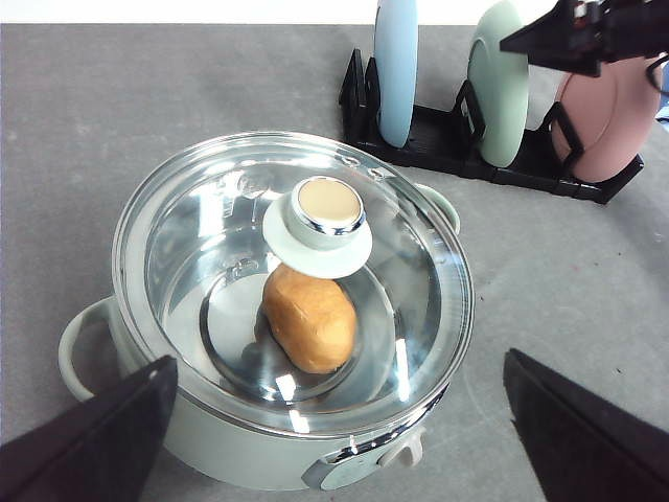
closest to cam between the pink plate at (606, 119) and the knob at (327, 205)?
Going with the knob.
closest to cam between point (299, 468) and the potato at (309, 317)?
Going with point (299, 468).
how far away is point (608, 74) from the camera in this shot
Looks like 60.0 cm.
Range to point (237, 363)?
Around 38.1 cm.
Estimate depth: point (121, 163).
It's about 51.5 cm away.
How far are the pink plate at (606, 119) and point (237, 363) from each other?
About 54.1 cm, straight-line.
